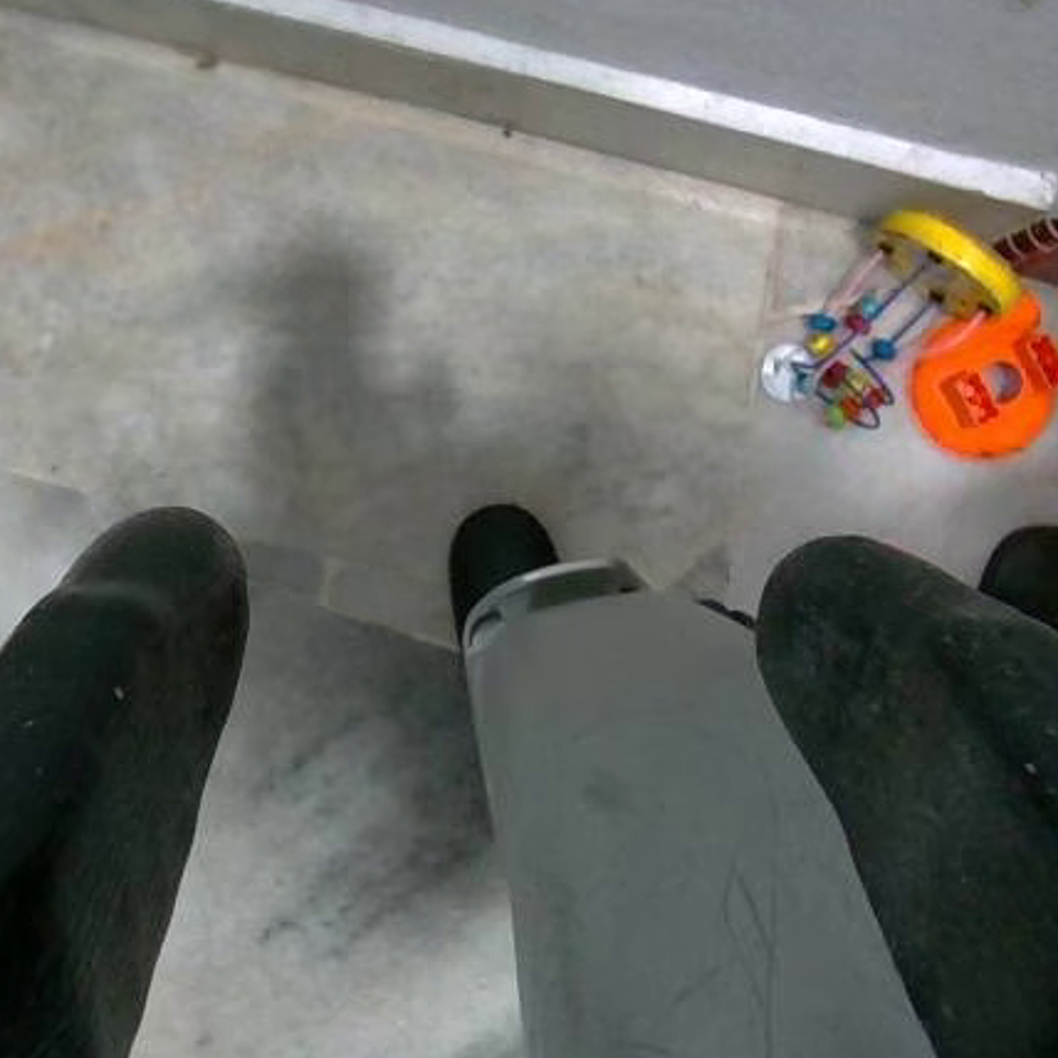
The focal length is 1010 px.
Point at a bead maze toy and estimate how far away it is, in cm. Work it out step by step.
Location: (990, 374)
Opposite edges: (839, 287), (1021, 446)
Size in pixels = sqrt((1021 - 839)^2 + (446 - 287)^2) = 242 px
True size ≈ 14.6 cm
Distance from the camera = focal length * true size / size in pixels = 1010 * 14.6 / 242 = 60.9 cm
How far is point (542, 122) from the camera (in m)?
0.614
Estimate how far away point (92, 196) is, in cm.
65.0
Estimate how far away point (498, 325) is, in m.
0.642
